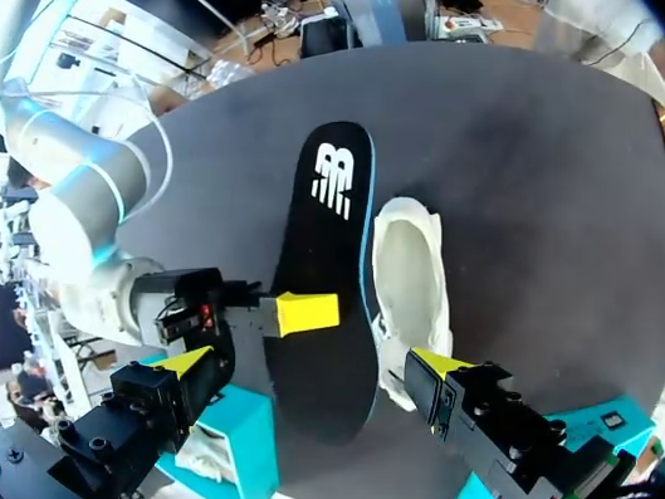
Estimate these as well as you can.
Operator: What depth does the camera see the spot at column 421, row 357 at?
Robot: 0.090 metres
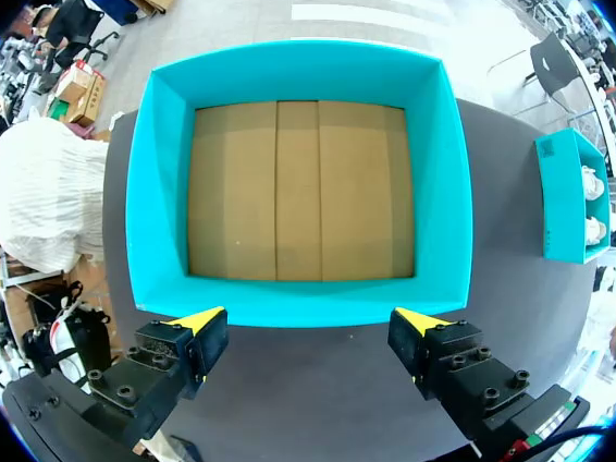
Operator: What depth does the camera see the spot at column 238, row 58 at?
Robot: 0.212 metres
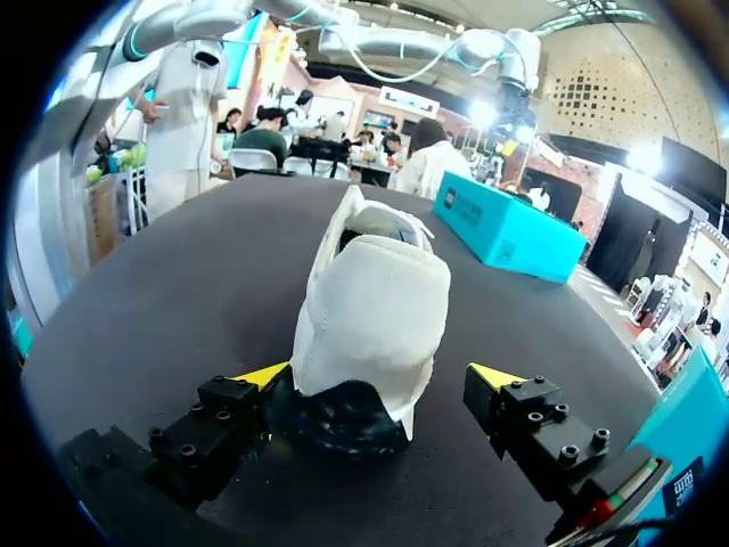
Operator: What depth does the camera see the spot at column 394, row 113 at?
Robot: 4.958 metres
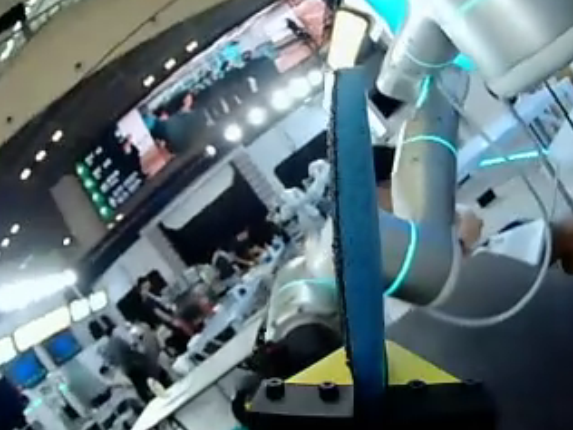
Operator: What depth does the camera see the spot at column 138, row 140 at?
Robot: 6.790 metres
